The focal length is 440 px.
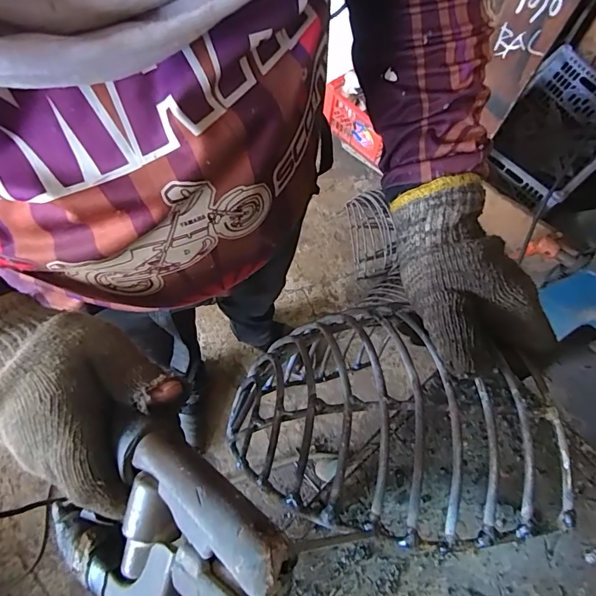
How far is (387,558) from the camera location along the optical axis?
24.6 centimetres

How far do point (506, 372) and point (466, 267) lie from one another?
0.229 feet

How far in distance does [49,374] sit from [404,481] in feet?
0.674

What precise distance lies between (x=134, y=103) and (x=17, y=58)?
2.99 inches

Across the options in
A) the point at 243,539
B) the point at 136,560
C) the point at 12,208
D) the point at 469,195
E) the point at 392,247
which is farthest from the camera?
the point at 392,247

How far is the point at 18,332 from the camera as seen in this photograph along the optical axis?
0.245 meters

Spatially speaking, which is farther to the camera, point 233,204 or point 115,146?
point 233,204

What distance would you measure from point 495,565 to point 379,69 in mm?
319

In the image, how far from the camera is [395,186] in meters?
0.319

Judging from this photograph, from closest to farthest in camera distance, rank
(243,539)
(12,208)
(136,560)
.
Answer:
(243,539), (136,560), (12,208)

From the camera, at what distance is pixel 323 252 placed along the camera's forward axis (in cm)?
132.9

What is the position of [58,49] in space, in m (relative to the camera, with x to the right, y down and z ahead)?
(-0.071, -0.074, 0.131)

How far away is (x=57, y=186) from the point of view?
0.665 ft

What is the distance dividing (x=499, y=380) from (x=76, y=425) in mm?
247

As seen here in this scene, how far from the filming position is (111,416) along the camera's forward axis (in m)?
0.235

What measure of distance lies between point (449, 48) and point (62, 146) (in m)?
0.237

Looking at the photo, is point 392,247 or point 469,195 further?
point 392,247

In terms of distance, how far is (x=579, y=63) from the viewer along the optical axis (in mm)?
1255

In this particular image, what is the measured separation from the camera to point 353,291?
4.200 ft

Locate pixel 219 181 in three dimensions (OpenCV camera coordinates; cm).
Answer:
(-4.2, -6.2, 23.5)

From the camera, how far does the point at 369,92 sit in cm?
32.2

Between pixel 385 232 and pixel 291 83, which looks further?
pixel 385 232

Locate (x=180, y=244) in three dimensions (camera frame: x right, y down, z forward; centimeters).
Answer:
(-6.8, -3.1, 25.4)
